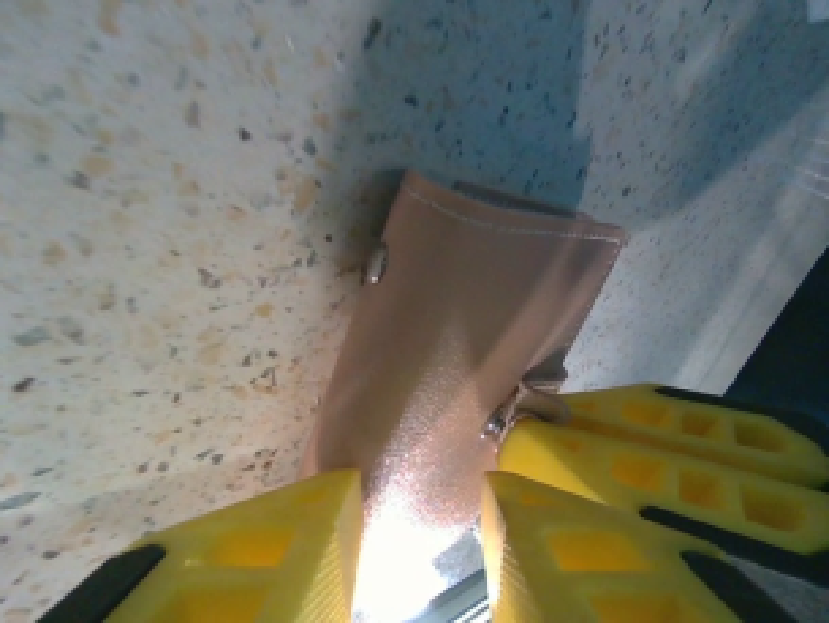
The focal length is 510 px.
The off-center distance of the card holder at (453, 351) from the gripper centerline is 0.006 m to the right.
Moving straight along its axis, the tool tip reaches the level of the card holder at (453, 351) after 0.012 m.
